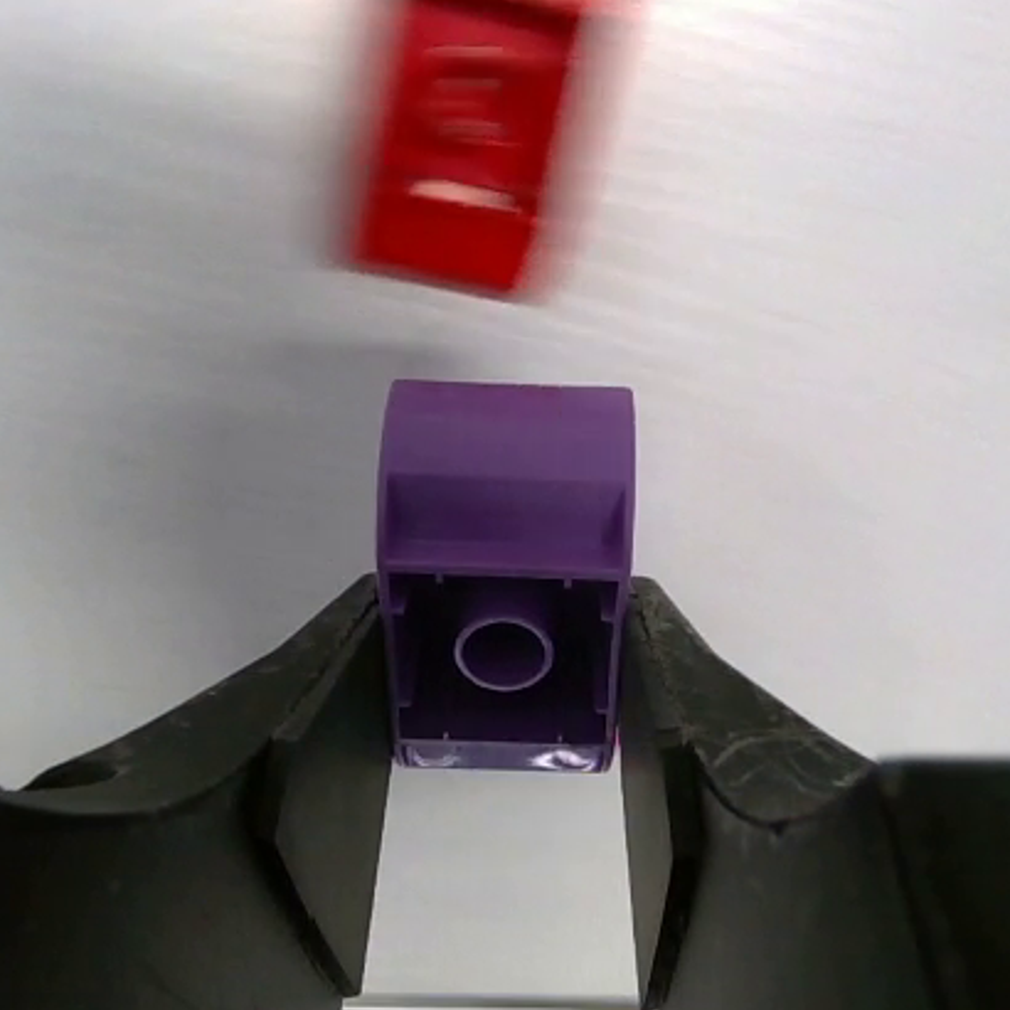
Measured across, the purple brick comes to 3.1 centimetres.
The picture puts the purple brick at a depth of 12.0 centimetres.
